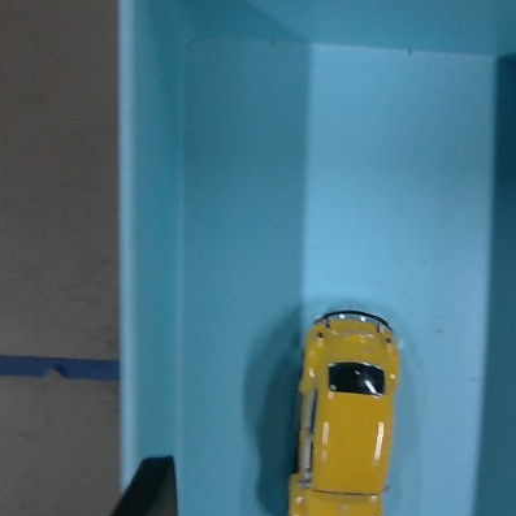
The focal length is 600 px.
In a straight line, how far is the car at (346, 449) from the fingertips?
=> 11.8 centimeters
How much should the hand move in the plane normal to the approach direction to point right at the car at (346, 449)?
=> 0.3 centimeters right and 4.3 centimeters down
